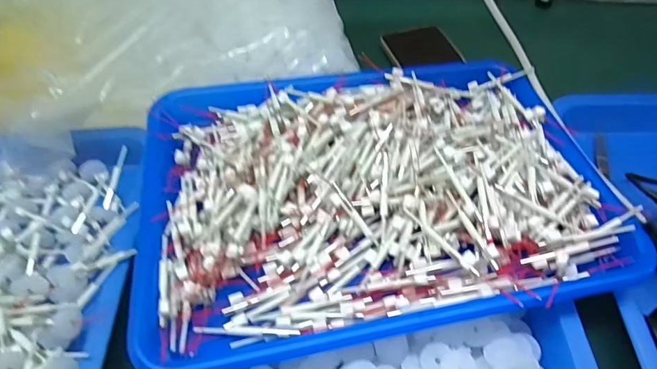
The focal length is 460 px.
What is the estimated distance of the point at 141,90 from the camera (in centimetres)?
40.9

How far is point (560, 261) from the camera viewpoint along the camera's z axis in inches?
10.87

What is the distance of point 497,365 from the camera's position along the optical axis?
268 millimetres

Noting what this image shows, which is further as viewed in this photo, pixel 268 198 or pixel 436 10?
pixel 436 10

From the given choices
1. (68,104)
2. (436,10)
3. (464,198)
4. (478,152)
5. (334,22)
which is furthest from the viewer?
(436,10)

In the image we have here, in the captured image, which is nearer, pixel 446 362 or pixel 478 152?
pixel 446 362

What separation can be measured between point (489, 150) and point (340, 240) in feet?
0.43

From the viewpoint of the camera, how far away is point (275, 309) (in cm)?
28.9

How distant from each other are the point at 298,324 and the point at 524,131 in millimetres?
235

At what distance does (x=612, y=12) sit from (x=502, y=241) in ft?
1.58

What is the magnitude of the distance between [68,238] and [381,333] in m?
0.26

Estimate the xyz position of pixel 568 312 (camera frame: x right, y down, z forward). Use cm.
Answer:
(15.9, 8.5, 28.8)

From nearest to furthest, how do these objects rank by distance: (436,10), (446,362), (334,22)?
(446,362) < (334,22) < (436,10)

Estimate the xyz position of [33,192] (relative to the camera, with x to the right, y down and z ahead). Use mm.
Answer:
(-253, 8, 415)

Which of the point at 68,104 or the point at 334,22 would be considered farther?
the point at 334,22

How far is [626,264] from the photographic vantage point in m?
0.28

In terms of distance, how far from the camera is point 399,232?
30.3cm

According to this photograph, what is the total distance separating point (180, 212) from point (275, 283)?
0.08 metres

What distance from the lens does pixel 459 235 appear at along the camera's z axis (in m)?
0.31

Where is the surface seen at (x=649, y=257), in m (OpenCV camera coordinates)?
(0.210, 0.048, 0.282)

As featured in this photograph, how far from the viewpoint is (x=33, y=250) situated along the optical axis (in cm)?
36.6

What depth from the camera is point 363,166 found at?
33.9cm

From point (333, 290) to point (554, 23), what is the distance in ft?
1.72
